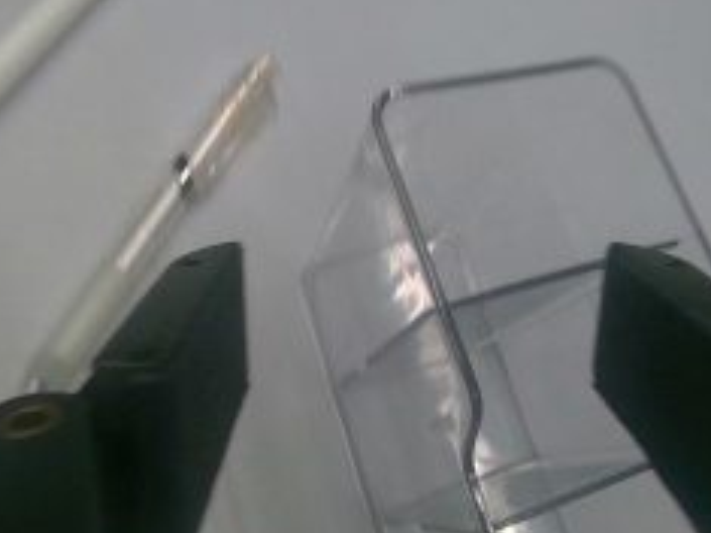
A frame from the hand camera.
From the spot at (x=62, y=280) to the holder at (x=494, y=340) it is 0.143m.
Looking through the camera, the spot at (x=62, y=280) is about 0.202m away.
From the lens, the spot at (x=591, y=110) is about 0.274m away.
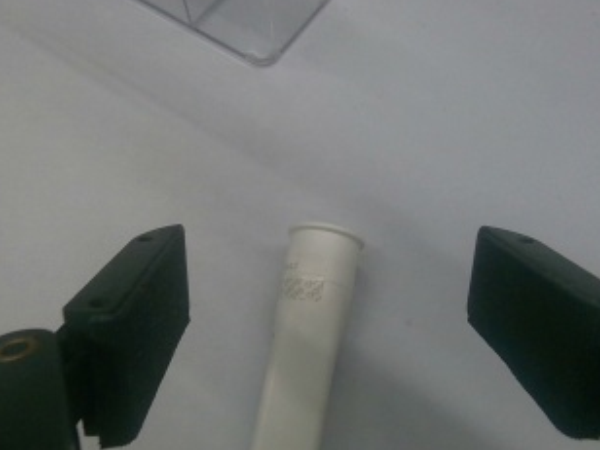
From the white tube at (x=304, y=359) to the spot at (x=8, y=119) it is 0.162m.
Looking through the camera, the white tube at (x=304, y=359) is about 0.125m away.
From the lens, the spot at (x=575, y=300) is about 0.069m away.
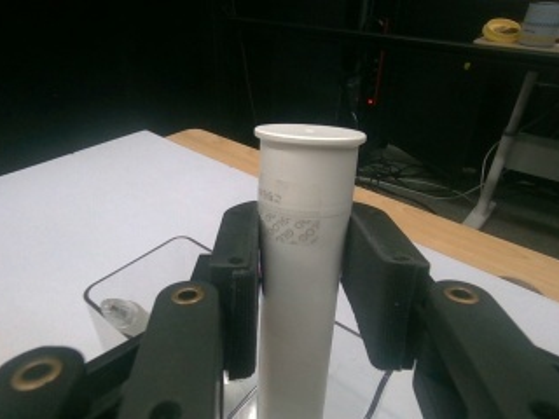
From the spot at (x=451, y=243) to the tube at (x=308, y=227) it is 0.381m.
Looking through the camera, the spot at (x=184, y=147) is about 0.568m away.
From the lens, the tube at (x=308, y=227) is about 0.077m away.
